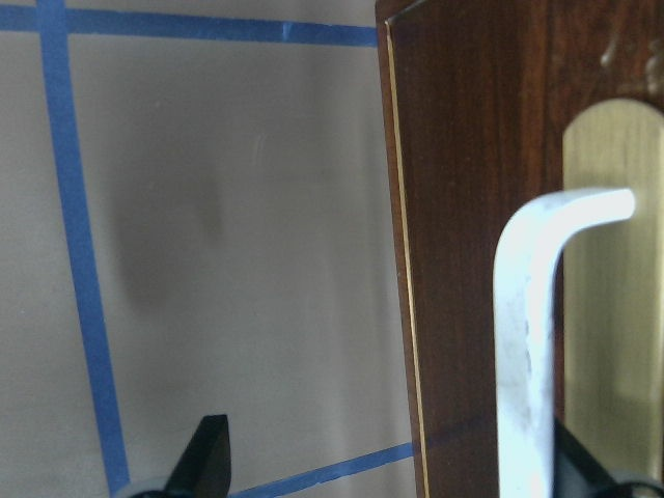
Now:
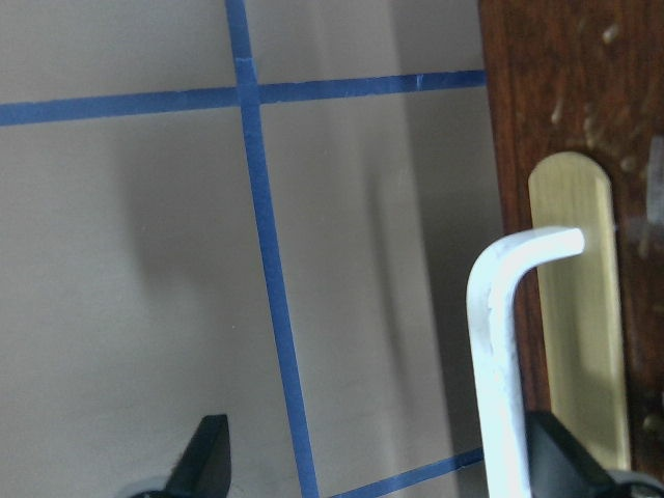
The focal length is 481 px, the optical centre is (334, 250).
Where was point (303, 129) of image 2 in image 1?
[128, 71]
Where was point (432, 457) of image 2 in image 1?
[280, 471]
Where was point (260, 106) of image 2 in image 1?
[69, 36]
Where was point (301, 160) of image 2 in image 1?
[123, 110]
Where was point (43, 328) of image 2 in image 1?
out of view
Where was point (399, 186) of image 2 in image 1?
[254, 155]
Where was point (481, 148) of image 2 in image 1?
[360, 121]
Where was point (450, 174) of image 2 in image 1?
[320, 147]
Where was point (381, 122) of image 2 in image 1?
[233, 75]
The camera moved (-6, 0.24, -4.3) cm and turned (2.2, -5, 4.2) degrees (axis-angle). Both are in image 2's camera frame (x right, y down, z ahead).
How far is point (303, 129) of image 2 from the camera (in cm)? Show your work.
Match in image 1: (128, 71)
Lens distortion: small
Corrected for the turn = (128, 71) rotated by (-2.2, 5, -4.2) degrees = (167, 111)
Parallax in x = 167 − 303 = -136 px
Pixels from centre = 167 − 334 = -167 px
Depth = (focal length × move right − pixels from centre × move ahead) / parallax = (481 × (-6) − (-167) × (-4.3)) / (-136) = (-2886 − 718.1) / (-136) = -3604.1 / (-136) = 26.5 cm
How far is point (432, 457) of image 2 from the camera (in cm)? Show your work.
Match in image 1: (280, 471)
Lens distortion: small
Corrected for the turn = (280, 471) rotated by (-2.2, 5, -4.2) degrees = (339, 495)
Parallax in x = 339 − 432 = -93 px
Pixels from centre = 339 − 334 = 5 px
Depth = (focal length × move right − pixels from centre × move ahead) / parallax = (481 × (-6) − 5 × (-4.3)) / (-93) = (-2886 − (-21.5)) / (-93) = -2864.5 / (-93) = 30.8 cm
